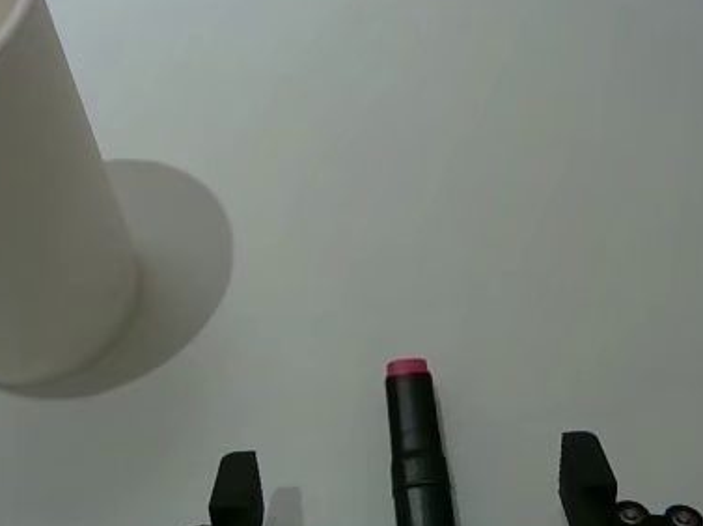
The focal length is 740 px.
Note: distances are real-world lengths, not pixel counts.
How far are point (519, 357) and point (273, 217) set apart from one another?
110 millimetres

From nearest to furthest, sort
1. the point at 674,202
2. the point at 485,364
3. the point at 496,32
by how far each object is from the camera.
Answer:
the point at 485,364, the point at 674,202, the point at 496,32

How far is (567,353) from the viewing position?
0.255m

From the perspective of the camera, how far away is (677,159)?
11.61 inches

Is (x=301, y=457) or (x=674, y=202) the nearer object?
(x=301, y=457)

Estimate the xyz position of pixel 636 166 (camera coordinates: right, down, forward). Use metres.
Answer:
(0.117, -0.039, 0.294)

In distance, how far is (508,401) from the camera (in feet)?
0.810

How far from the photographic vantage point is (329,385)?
0.254 metres

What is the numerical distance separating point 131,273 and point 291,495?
0.094 metres

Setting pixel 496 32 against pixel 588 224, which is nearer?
pixel 588 224

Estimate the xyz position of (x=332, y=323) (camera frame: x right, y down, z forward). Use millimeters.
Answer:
(-6, 22, 266)

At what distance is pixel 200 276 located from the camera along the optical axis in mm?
278

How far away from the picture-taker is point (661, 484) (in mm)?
229

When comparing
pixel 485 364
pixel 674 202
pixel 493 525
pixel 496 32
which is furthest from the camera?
pixel 496 32

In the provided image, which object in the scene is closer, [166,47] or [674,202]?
[674,202]

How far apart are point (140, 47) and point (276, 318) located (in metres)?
0.155

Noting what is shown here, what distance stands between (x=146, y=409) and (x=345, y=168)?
121mm

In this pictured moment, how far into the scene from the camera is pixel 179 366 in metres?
0.260

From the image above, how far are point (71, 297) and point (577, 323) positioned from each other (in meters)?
0.169

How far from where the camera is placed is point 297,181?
0.986 ft

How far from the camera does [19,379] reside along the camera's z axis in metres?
0.246

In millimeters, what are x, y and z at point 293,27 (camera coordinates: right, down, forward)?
(-26, -109, 340)

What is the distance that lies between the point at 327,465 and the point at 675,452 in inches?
4.47
